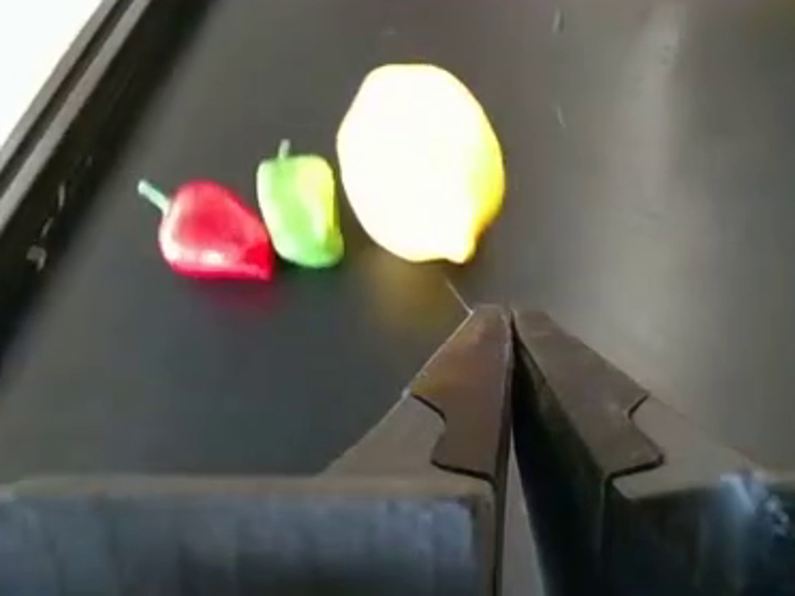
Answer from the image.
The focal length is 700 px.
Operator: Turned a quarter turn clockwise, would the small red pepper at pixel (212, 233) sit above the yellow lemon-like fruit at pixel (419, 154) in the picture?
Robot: Yes
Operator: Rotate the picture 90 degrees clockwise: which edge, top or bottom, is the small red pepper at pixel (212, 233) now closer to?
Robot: Top
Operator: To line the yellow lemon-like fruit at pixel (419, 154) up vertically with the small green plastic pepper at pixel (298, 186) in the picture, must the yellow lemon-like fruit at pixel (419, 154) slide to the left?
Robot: Yes
